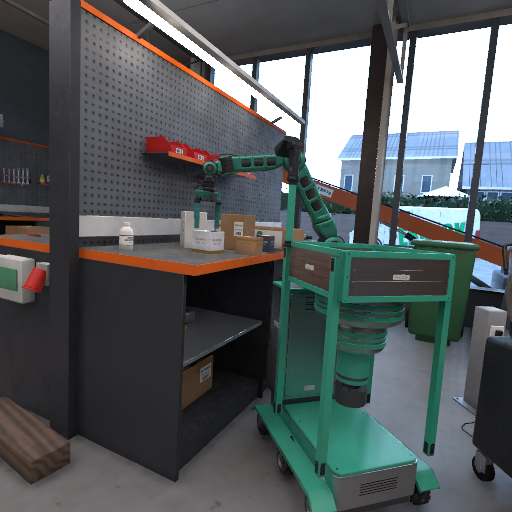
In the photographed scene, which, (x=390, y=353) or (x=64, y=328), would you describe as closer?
(x=64, y=328)

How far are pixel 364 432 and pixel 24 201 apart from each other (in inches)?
222.84

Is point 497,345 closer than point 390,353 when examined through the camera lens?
Yes

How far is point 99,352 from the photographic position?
5.229ft

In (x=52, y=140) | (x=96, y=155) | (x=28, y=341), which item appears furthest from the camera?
(x=28, y=341)

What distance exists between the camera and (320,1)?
3754 mm

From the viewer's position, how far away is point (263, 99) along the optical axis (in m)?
2.717

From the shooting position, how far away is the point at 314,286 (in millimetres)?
1301

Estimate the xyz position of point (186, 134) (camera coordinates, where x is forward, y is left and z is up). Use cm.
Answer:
(226.1, 44.3, 77.5)

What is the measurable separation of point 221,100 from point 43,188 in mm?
4247

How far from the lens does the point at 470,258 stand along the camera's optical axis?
3.122 metres

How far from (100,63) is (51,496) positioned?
1.836 metres

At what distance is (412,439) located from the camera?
1836mm

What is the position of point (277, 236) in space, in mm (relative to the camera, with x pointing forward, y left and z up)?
(2134, -129, 117)

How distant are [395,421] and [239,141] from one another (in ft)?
7.336

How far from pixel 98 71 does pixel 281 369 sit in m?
1.608

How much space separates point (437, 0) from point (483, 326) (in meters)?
3.411

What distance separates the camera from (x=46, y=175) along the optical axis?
553.5cm

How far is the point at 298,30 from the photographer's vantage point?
4356 mm

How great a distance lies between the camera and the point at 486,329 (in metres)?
2.103

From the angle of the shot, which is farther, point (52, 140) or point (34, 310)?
point (34, 310)

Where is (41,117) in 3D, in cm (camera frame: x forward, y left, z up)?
(539.4, 326.4, 210.7)

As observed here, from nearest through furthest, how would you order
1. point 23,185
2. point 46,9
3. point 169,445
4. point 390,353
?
point 169,445 < point 390,353 < point 46,9 < point 23,185
